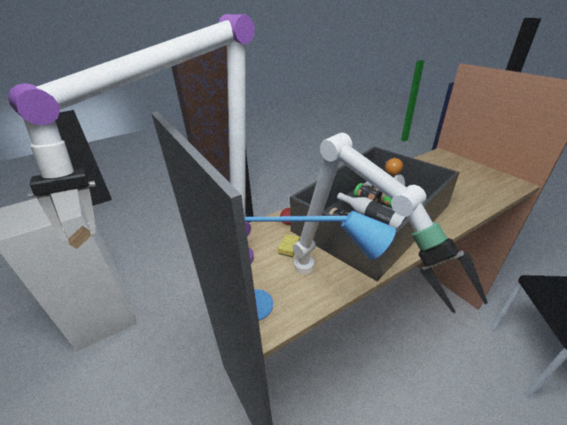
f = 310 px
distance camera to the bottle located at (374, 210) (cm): 122.6
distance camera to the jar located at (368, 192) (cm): 137.2
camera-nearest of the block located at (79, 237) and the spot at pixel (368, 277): block located at (79, 237)
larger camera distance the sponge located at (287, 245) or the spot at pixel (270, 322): sponge located at (287, 245)
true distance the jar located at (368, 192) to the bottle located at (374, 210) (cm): 16.6
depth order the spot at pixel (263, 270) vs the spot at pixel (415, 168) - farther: spot at pixel (415, 168)
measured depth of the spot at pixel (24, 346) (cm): 192.9
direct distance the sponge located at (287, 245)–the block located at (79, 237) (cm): 67.3
